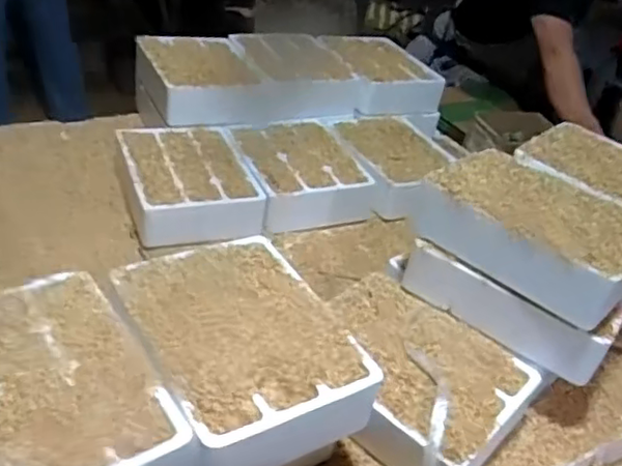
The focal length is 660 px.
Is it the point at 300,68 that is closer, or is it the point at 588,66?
the point at 300,68

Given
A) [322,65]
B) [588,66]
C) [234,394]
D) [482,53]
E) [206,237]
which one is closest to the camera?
[234,394]

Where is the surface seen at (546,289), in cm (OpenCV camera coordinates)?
(24.8, 5.9, 68.9)

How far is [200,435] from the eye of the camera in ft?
1.74

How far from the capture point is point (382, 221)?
3.529ft

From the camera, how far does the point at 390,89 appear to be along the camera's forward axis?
1.21 metres

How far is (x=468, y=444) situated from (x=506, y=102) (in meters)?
1.16

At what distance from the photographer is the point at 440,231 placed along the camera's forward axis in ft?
2.52

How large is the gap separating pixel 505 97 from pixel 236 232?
3.050ft

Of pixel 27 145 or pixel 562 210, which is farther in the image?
pixel 27 145

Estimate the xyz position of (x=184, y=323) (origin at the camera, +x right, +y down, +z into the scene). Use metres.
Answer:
(-0.120, 0.085, 0.618)

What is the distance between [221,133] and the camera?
111.4cm

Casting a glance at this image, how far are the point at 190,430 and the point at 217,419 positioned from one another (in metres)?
0.02

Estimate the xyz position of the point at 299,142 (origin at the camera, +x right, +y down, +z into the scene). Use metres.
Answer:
(-0.020, -0.151, 1.092)

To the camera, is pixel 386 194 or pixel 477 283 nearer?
pixel 477 283

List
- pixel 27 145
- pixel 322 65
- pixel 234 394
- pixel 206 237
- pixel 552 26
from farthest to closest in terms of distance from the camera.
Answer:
1. pixel 552 26
2. pixel 322 65
3. pixel 27 145
4. pixel 206 237
5. pixel 234 394

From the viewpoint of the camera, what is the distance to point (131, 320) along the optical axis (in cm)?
61.3

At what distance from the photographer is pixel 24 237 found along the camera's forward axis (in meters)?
0.92

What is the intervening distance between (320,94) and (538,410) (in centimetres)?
65.4

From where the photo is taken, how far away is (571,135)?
0.91 m

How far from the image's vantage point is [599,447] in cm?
77.4

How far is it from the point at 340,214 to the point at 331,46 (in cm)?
43.7

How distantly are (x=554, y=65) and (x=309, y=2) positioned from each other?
3.958ft
